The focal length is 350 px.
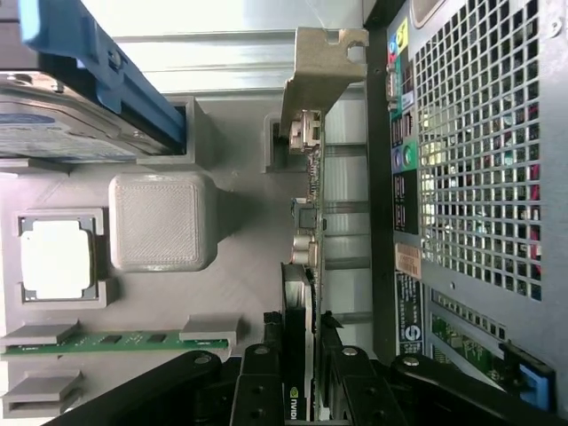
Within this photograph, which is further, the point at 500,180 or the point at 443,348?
the point at 443,348

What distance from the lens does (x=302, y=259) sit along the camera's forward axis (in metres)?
0.149

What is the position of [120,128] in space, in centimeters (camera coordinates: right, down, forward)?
(-6.5, -3.5, 13.8)

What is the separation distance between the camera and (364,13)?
23.7cm

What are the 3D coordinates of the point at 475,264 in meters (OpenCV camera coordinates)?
(0.079, 0.019, 0.143)

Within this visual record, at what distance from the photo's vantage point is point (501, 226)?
12.5 centimetres

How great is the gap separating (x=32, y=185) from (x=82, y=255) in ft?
0.203

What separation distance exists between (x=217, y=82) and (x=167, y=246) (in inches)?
6.99

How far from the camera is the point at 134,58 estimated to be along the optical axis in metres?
0.242

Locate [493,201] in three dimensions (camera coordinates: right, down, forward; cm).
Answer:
(7.9, -0.6, 13.0)

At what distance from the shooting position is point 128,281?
238 millimetres

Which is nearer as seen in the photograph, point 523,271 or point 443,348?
point 523,271

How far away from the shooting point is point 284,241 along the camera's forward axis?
243mm

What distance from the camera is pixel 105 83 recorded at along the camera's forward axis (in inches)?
4.24

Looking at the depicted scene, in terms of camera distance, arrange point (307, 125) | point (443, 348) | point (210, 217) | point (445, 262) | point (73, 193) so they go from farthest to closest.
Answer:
point (73, 193) → point (443, 348) → point (445, 262) → point (307, 125) → point (210, 217)

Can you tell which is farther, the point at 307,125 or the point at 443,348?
the point at 443,348

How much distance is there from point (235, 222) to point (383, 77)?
138 millimetres

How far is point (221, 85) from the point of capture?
9.59 inches

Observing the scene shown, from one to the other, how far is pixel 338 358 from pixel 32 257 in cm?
21.0

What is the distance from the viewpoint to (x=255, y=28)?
243 millimetres

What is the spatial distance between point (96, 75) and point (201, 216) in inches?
2.04

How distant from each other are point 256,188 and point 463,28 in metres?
0.148

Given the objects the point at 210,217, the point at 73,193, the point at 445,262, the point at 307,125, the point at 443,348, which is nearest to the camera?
the point at 210,217
